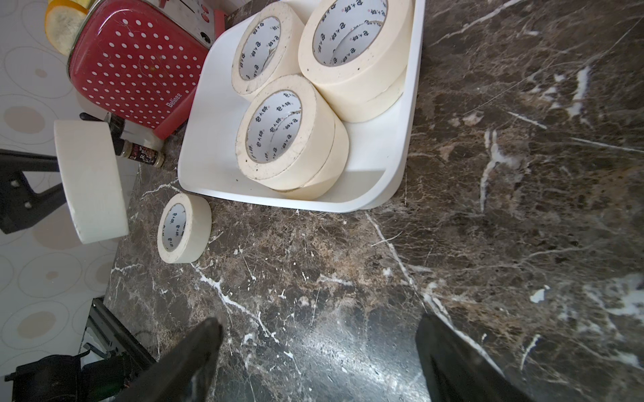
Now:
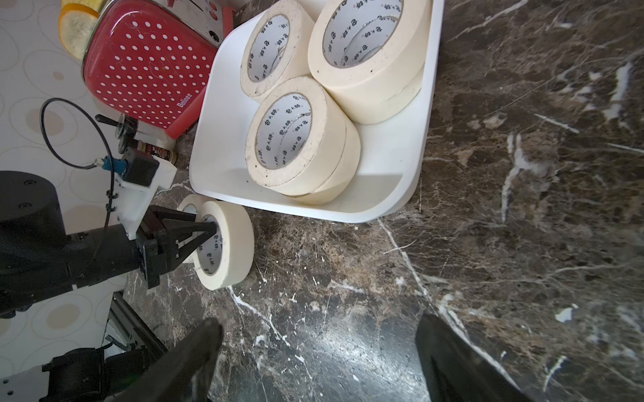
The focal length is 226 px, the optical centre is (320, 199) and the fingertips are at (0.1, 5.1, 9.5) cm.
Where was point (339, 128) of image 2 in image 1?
[328, 124]
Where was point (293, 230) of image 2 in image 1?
[283, 227]
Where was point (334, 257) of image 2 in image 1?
[323, 252]
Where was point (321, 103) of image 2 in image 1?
[311, 99]
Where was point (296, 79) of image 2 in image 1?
[286, 77]
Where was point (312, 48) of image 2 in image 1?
[302, 48]
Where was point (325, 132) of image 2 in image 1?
[314, 126]
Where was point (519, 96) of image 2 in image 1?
[494, 96]
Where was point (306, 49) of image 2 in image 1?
[296, 49]
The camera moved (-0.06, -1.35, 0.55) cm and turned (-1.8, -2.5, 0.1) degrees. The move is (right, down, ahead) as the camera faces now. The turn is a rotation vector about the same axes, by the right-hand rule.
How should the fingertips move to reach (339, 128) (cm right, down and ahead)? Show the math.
In image 1: (328, 124)
Lens distortion: small
With the camera's turn undone = (328, 124) rotated by (1.8, 2.5, -0.1) degrees = (338, 116)
Parallax in y = 116 - 128 = -12 px
Pixels from centre = 116 - 199 = -83 px
Depth = (focal length * move down - pixels from centre * move ahead) / parallax = (226 * (-1.35) - (-83) * 0.55) / (-12) = (-305.1 - (-45.65)) / (-12) = -259.45 / (-12) = 21.6 cm
Right of the camera ~ 1.8 cm
Down from the camera ~ -6.4 cm
From the fingertips = (right, down, depth) - fingertips = (1.8, -6.4, 21.6) - (0.1, 5.1, 9.5) = (1.7, -11.5, 12.1) cm
Between the fingers? no
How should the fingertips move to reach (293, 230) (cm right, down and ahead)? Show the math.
In image 1: (283, 227)
Lens distortion: small
With the camera's turn undone = (283, 227) rotated by (1.8, 2.5, -0.1) degrees = (293, 220)
Parallax in y = 220 - 230 = -10 px
Pixels from centre = 220 - 199 = 21 px
Depth = (focal length * move down - pixels from centre * move ahead) / parallax = (226 * (-1.35) - 21 * 0.55) / (-10) = (-305.1 - 11.55) / (-10) = -316.65 / (-10) = 31.7 cm
Right of the camera ~ -3.9 cm
Down from the camera ~ 4.1 cm
From the fingertips = (right, down, depth) - fingertips = (-3.9, 4.1, 31.7) - (0.1, 5.1, 9.5) = (-4.0, -1.0, 22.2) cm
Between the fingers? no
